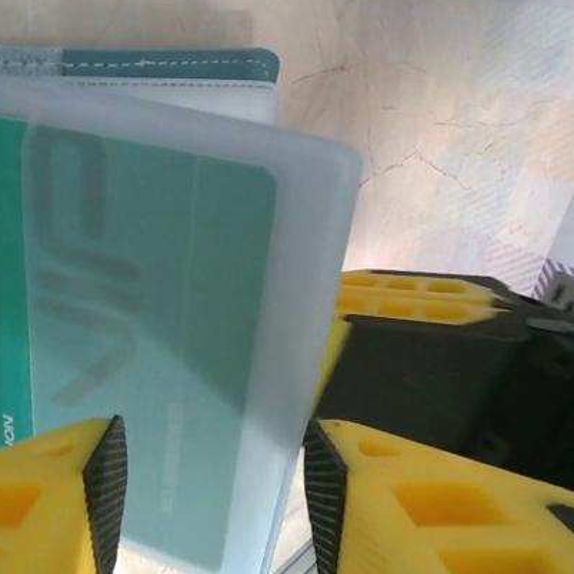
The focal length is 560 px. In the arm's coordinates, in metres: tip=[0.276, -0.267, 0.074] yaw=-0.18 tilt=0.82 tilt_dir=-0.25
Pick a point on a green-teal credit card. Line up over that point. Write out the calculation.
Green-teal credit card: pixel (134, 320)
Spot straight below the gripper: (180, 421)
Error right in the picture ≈ 0.000 m
Error up in the picture ≈ 0.017 m
Picture right, in the arm's axes = (cos(yaw), sin(yaw)) = (cos(-0.18), sin(-0.18)) = (0.984, -0.179)
Picture up, in the arm's axes = (-sin(yaw), cos(yaw)) = (0.179, 0.984)
Move = error right · picture right + error up · picture up = 0.000 · (0.984, -0.179) + 0.017 · (0.179, 0.984) = (0.003, 0.017) m
Target = tip + move = (0.276, -0.267) + (0.003, 0.017) = (0.279, -0.250) m
Length of the move = √(0.003² + 0.017²) = 0.017 m
Lined up before the move (within 0.02 m)? 0.017 < 0.02, so yes
